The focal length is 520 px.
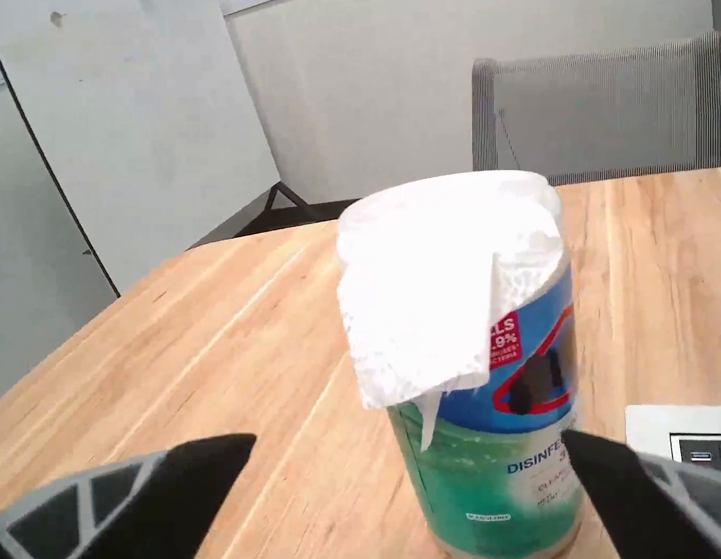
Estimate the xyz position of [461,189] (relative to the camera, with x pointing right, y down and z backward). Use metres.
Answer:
(0.048, -0.044, -0.244)

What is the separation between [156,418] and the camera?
53.2 centimetres

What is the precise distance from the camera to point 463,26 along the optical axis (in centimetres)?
225.8

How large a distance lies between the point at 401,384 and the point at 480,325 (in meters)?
0.033

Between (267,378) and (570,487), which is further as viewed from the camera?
(267,378)

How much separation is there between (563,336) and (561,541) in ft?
0.462

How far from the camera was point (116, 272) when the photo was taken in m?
1.957

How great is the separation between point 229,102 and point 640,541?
274.0 centimetres

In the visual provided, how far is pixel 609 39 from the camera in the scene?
2.064 m

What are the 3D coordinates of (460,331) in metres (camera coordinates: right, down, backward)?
(0.032, 0.016, -0.166)

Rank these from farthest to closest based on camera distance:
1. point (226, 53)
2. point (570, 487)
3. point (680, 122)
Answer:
point (226, 53)
point (680, 122)
point (570, 487)

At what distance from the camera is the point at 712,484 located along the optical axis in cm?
7.2

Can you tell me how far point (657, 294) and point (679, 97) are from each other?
0.496m

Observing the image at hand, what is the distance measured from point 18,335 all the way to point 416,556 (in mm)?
1975

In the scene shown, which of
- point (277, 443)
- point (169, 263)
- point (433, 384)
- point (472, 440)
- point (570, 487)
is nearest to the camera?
point (433, 384)

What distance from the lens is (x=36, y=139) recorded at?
5.499 feet

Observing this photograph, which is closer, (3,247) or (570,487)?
(570,487)

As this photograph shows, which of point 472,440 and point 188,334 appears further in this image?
point 188,334

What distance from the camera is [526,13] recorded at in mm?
2139

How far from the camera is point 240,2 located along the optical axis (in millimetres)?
2553

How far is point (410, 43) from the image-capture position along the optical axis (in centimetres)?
238.0

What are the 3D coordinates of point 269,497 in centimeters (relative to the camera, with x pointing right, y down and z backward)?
(-7.3, 16.9, -39.5)

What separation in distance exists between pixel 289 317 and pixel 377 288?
0.460 m
